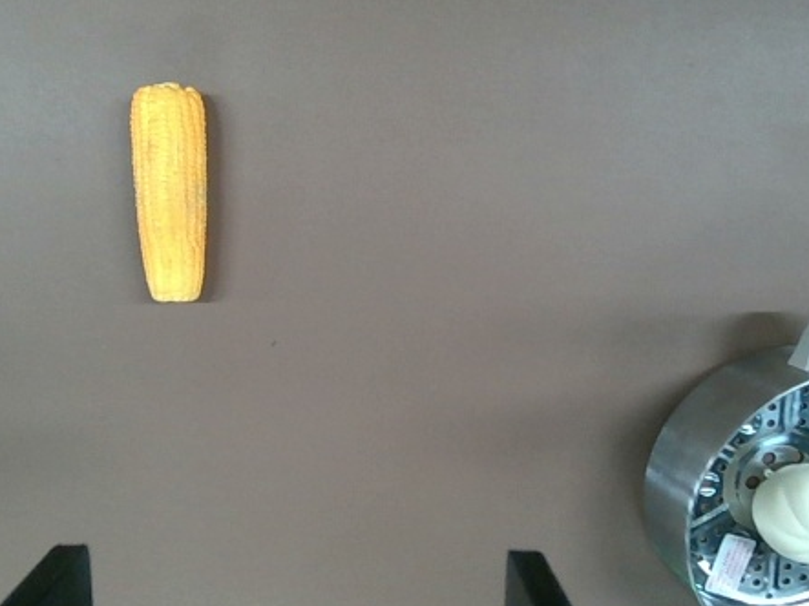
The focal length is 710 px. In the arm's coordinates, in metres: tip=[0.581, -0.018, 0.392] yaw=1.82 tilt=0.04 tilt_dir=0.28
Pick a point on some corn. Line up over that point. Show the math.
Corn: at (170, 170)
Where the gripper would land: (332, 308)
Gap right in the picture ≈ -0.110 m
Gap up in the picture ≈ 0.105 m
Picture right, in the arm's axes = (cos(yaw), sin(yaw)) = (cos(1.82), sin(1.82)) = (-0.247, 0.969)
Picture up, in the arm's axes = (-sin(yaw), cos(yaw)) = (-0.969, -0.247)
Move = gap right × picture right + gap up × picture up = -0.110 × (-0.247, 0.969) + 0.105 × (-0.969, -0.247) = (-0.075, -0.133) m
New position = tip + move = (0.581, -0.018) + (-0.075, -0.133) = (0.506, -0.151) m
Distance to move = √((-0.075)² + (-0.133)²) = 0.153 m
Lined up before moving (within 0.02 m)? 0.153 ≥ 0.02, so no
